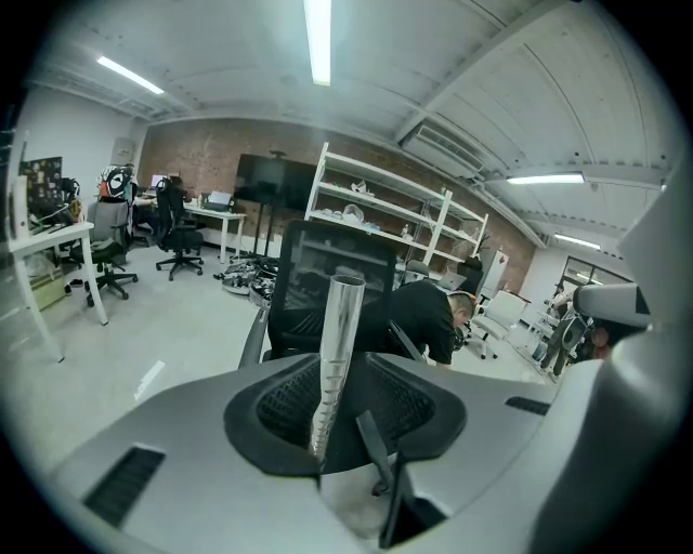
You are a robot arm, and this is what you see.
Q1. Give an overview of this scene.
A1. This is a wide-angle view of an office or workshop with desks, rolling chairs, shelves and bright ceiling lights. A shiny metallic tube stands upright between the grey gripper parts in the foreground. Behind it is a black mesh-backed chair, and a person in a dark shirt is bending over nearby.

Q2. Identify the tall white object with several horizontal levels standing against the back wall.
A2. It is an open shelving unit with a few items on its shelves.

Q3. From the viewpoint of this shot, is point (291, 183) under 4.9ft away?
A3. No.

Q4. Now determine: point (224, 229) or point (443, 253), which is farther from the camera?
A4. Point (443, 253).

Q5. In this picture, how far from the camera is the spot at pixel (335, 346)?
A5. 0.4ft.

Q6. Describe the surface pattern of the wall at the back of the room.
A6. The back wall has a reddish-brown brick pattern.

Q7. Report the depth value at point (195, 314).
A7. 4.0ft.

